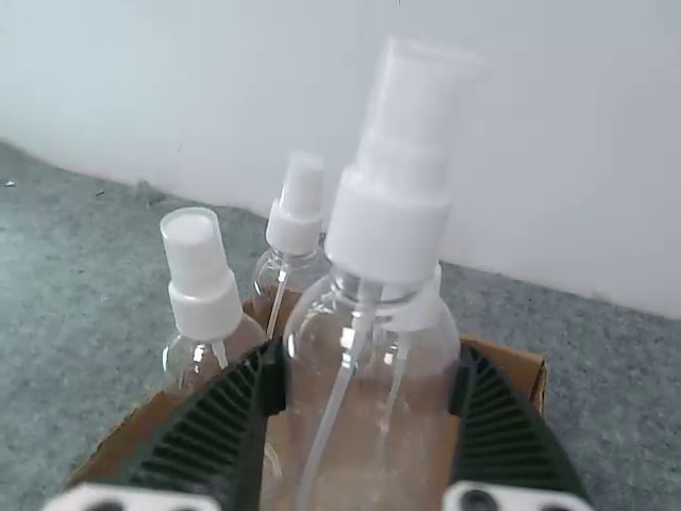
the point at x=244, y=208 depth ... 45.6 centimetres
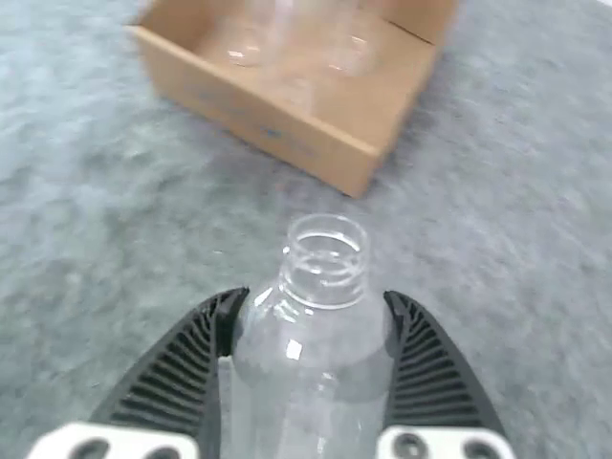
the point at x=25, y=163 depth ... 26.8 centimetres
